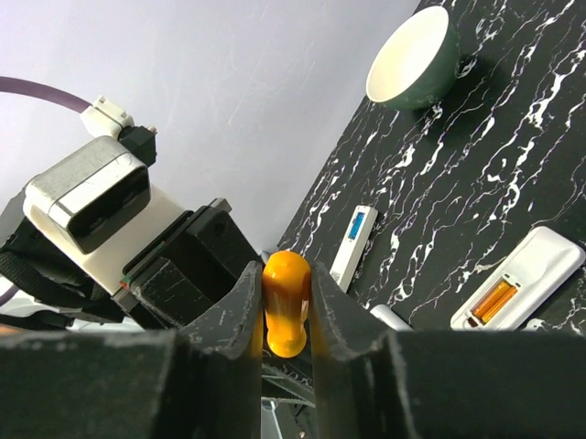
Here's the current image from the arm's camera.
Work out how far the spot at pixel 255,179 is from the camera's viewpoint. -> 78.7 cm
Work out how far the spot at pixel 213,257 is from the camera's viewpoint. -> 18.7 cm
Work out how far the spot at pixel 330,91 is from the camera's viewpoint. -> 75.8 cm
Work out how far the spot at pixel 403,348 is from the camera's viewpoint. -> 3.6 cm
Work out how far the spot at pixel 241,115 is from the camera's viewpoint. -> 72.8 cm
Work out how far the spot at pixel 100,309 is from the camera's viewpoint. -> 27.6 cm
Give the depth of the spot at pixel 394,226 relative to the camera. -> 51.9 cm
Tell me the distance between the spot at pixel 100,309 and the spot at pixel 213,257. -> 14.9 cm
